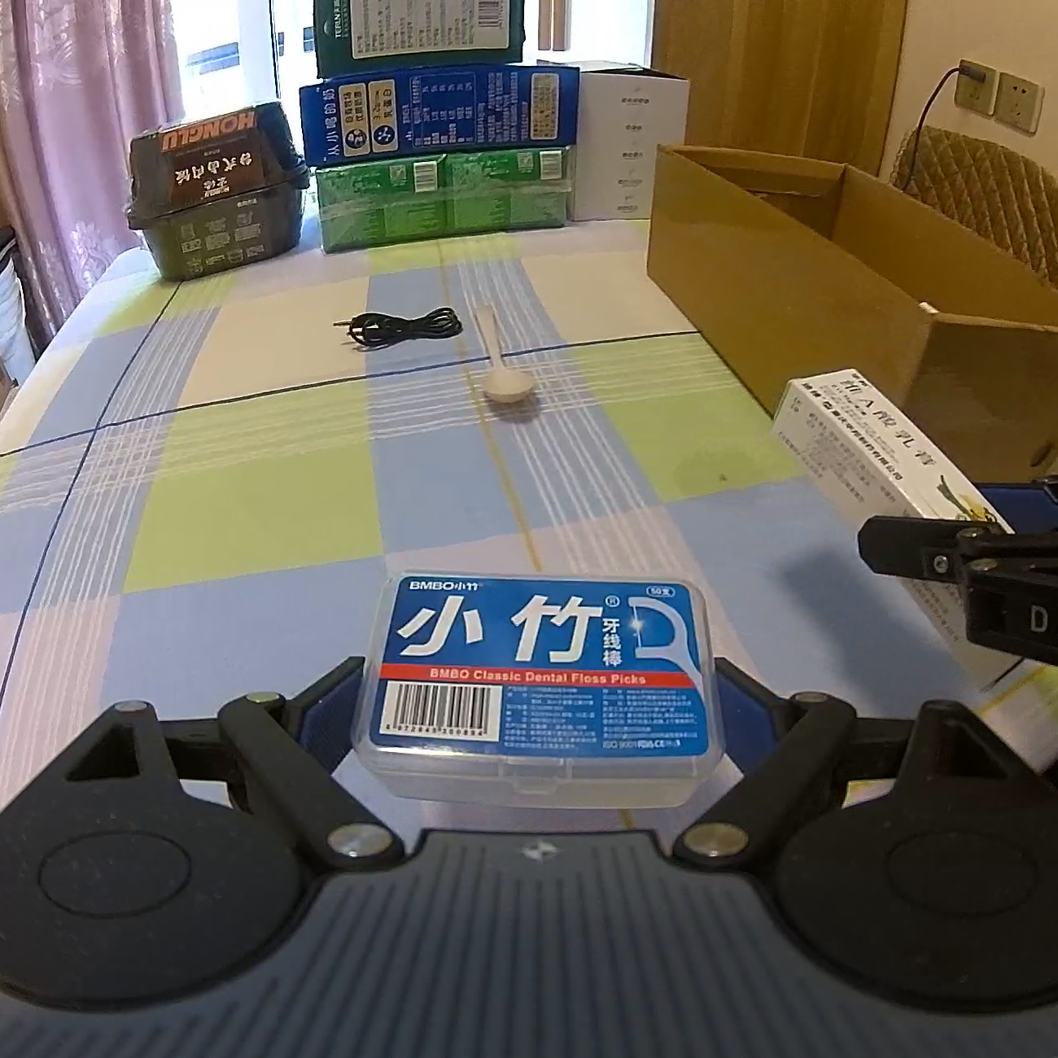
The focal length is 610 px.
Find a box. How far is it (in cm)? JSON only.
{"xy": [404, 111], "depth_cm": 48.7}
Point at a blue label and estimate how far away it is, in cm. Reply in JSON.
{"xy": [512, 666], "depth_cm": 13.3}
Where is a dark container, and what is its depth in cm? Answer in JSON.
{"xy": [218, 189], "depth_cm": 47.7}
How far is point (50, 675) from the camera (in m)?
0.225
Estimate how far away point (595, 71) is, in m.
0.511
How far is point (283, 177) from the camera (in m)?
0.508
